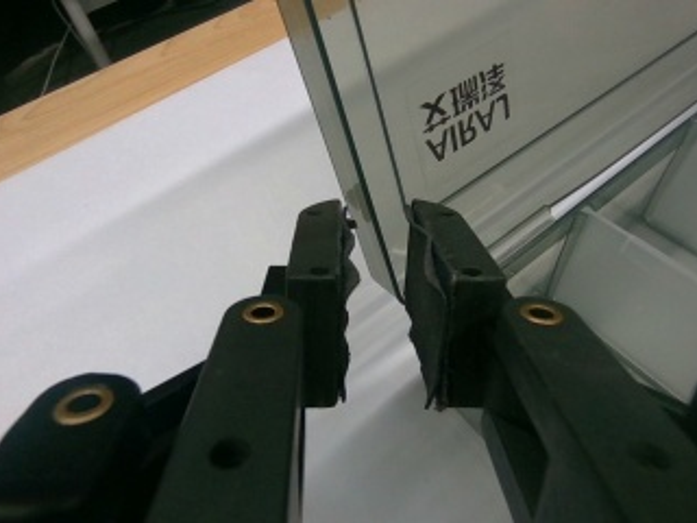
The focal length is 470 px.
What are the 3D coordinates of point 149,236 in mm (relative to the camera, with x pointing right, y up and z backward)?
(-78, 10, -184)

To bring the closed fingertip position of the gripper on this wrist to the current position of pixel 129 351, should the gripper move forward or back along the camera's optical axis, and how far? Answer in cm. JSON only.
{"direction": "forward", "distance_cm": 4.2}

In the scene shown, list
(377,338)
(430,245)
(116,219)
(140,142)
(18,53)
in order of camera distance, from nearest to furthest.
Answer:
(430,245)
(377,338)
(116,219)
(140,142)
(18,53)

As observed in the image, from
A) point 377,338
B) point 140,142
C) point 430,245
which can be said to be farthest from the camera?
point 140,142

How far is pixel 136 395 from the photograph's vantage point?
0.203 ft

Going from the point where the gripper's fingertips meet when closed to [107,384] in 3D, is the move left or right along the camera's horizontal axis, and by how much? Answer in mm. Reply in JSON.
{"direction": "left", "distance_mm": 41}

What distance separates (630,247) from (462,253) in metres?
0.050

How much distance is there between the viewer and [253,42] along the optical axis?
30.5 cm

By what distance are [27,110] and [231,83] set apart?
0.145m

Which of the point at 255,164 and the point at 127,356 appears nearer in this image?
the point at 127,356

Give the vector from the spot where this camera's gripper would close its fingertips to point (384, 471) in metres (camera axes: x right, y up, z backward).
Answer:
(0.001, -0.054, -0.013)

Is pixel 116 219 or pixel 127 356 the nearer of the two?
pixel 127 356

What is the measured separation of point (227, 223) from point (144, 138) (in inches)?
3.01

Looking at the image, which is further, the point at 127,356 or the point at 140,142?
the point at 140,142

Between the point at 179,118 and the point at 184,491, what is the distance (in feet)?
0.706

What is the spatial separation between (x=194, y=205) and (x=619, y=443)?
0.568 ft

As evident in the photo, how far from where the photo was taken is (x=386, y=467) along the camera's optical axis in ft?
0.411

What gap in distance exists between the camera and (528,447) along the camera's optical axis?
74mm

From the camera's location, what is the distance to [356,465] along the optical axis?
126 mm

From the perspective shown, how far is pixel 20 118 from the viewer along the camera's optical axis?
0.281 metres

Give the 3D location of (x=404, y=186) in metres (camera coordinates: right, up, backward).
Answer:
(0.012, 0.017, -0.105)

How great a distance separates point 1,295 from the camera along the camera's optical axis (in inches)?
6.86

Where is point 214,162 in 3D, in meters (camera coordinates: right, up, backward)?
(-0.059, 0.044, -0.207)

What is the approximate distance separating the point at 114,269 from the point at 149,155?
0.064 metres

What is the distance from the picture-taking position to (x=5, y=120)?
0.925 feet

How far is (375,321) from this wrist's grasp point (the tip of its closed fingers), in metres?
0.043

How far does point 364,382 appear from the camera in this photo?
14.0 centimetres
